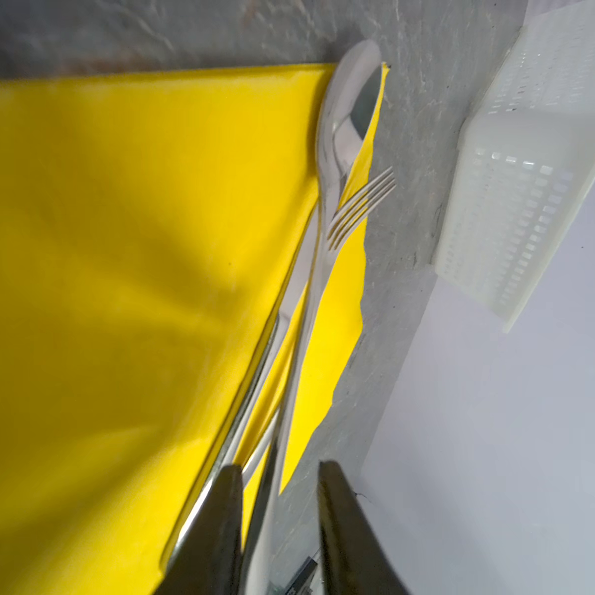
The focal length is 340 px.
[request] what correction lines the end effector up with the white perforated basket seen at <543, 129>? horizontal and vertical
a. 9 in right, then 3 in down
b. 9 in right, then 3 in up
c. 9 in left, then 3 in up
d. 9 in left, then 3 in down
[reply] b
[request] Looking down the gripper's axis, how far ahead of the tips is the white perforated basket seen at <543, 129>?
a. 9 in
b. 5 in
[reply] a
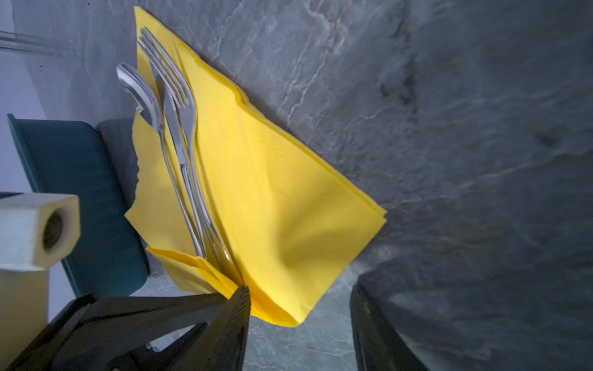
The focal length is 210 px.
[request] what correction lines the end effector up with the loosely wound napkin seen at <297, 222>? horizontal and vertical
a. 0 in right, then 1 in down
b. 0 in right, then 1 in up
[reply] b
[request] Looking down the gripper's axis, how far ahead of the tips is the dark teal tray seen at <62, 153>?
a. 6 in
b. 19 in
c. 11 in
[reply] a
